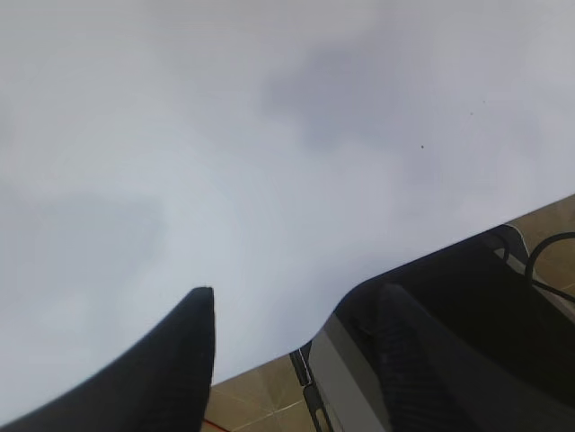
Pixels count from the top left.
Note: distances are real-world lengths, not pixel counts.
| Euclidean distance the point at (17, 273) to the point at (430, 67) | 30.2cm |
| deeper of the point at (430, 67) and the point at (208, 317) | the point at (430, 67) |
| camera-to-point at (246, 417) distance | 105.5cm |
| camera range to the point at (181, 72) | 29.0cm |
| range to the point at (123, 226) | 28.9cm |
| estimated depth of the point at (220, 292) | 29.3cm |
| the point at (17, 273) camera range | 28.5cm |
